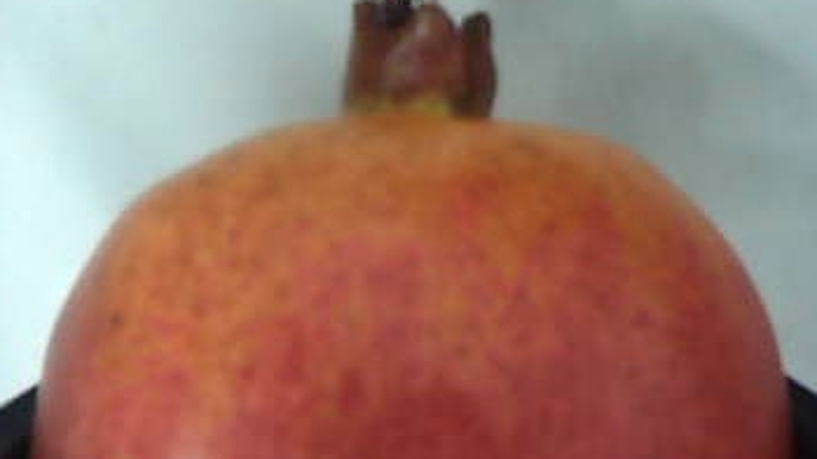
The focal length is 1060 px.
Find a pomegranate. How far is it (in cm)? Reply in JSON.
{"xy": [410, 434], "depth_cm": 7.9}
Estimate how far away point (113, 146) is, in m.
0.157
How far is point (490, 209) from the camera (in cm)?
8.8
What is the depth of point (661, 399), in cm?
8.4
